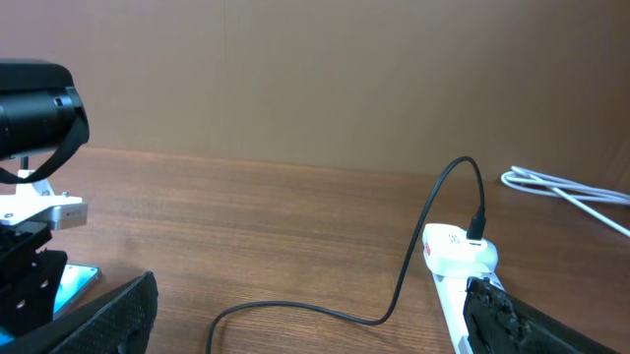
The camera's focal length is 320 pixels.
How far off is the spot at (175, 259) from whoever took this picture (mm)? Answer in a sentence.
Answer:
The picture puts the spot at (175, 259) at a depth of 376mm.
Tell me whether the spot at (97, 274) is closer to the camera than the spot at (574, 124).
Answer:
yes
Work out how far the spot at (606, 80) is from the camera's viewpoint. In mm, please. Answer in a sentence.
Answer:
The distance between the lens and the spot at (606, 80) is 533mm.
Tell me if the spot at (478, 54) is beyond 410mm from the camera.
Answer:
yes
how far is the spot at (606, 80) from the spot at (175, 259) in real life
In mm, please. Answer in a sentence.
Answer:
The spot at (606, 80) lies at a distance from the spot at (175, 259) of about 725mm.
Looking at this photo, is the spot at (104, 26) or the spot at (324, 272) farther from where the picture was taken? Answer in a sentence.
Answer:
Of the pair the spot at (104, 26) and the spot at (324, 272), the one farther out is the spot at (104, 26).
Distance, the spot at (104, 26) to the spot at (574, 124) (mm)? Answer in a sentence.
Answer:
As the crow flies, the spot at (104, 26) to the spot at (574, 124) is 865mm.
